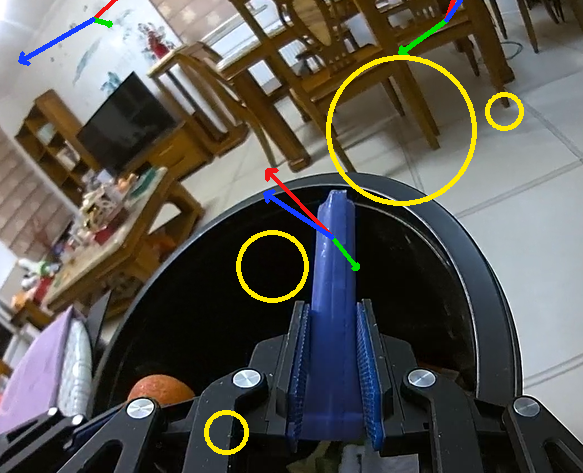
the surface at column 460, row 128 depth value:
144 centimeters
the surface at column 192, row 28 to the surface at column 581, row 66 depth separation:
179 centimeters
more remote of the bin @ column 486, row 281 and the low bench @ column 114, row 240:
the low bench
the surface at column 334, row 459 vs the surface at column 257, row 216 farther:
the surface at column 334, row 459
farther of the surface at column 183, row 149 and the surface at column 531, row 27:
the surface at column 183, row 149
